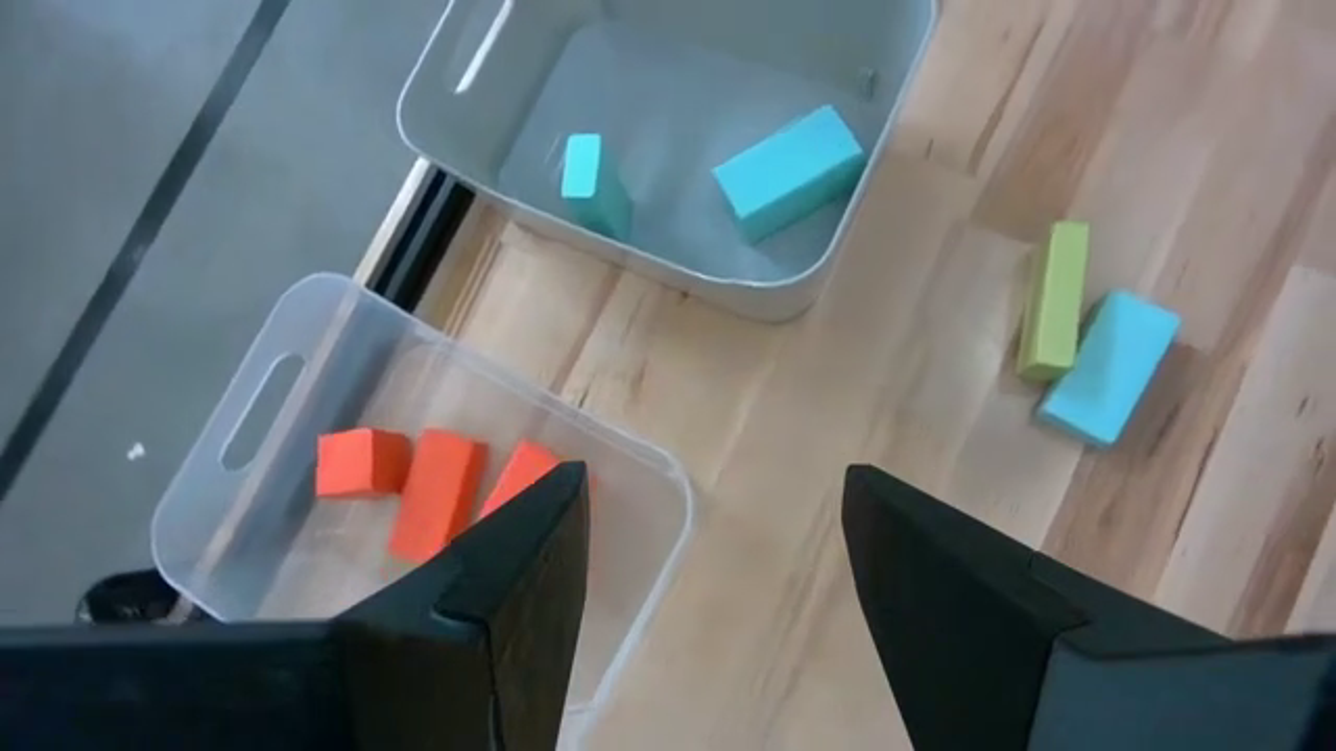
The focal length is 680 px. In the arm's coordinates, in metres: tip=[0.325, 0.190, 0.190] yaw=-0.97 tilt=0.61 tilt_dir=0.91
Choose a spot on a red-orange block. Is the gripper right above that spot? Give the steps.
Red-orange block: at (364, 455)
Going straight down, the gripper lands at: (794, 524)
Offset right in the picture ≈ -0.193 m
Offset up in the picture ≈ 0.032 m
Picture right, in the arm's axes = (cos(yaw), sin(yaw)) = (cos(-0.97), sin(-0.97)) = (0.565, -0.825)
Picture up, in the arm's axes = (-sin(yaw), cos(yaw)) = (0.825, 0.565)
Move = offset right · picture right + offset up · picture up = -0.193 · (0.565, -0.825) + 0.032 · (0.825, 0.565) = (-0.083, 0.177) m
Goal = tip + move = (0.325, 0.190) + (-0.083, 0.177) = (0.242, 0.367) m
Distance to move = √((-0.083)² + 0.177²) = 0.195 m
Lined up (within 0.02 m)? 0.195 ≥ 0.02, so no
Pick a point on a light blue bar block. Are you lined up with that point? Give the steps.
Light blue bar block: at (595, 197)
Going straight down, the gripper lands at: (794, 524)
Offset right in the picture ≈ -0.074 m
Offset up in the picture ≈ 0.136 m
Picture right, in the arm's axes = (cos(yaw), sin(yaw)) = (cos(-0.97), sin(-0.97)) = (0.565, -0.825)
Picture up, in the arm's axes = (-sin(yaw), cos(yaw)) = (0.825, 0.565)
Move = offset right · picture right + offset up · picture up = -0.074 · (0.565, -0.825) + 0.136 · (0.825, 0.565) = (0.070, 0.138) m
Goal = tip + move = (0.325, 0.190) + (0.070, 0.138) = (0.395, 0.328) m
Distance to move = √(0.070² + 0.138²) = 0.155 m
Lined up (within 0.02 m)? 0.155 ≥ 0.02, so no
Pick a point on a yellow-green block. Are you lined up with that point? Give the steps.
Yellow-green block: at (1051, 330)
Going straight down, the gripper lands at: (794, 524)
Offset right in the picture ≈ 0.107 m
Offset up in the picture ≈ 0.075 m
Picture right, in the arm's axes = (cos(yaw), sin(yaw)) = (cos(-0.97), sin(-0.97)) = (0.565, -0.825)
Picture up, in the arm's axes = (-sin(yaw), cos(yaw)) = (0.825, 0.565)
Move = offset right · picture right + offset up · picture up = 0.107 · (0.565, -0.825) + 0.075 · (0.825, 0.565) = (0.122, -0.046) m
Goal = tip + move = (0.325, 0.190) + (0.122, -0.046) = (0.447, 0.144) m
Distance to move = √(0.122² + (-0.046)²) = 0.130 m
Lined up (within 0.02 m)? 0.130 ≥ 0.02, so no
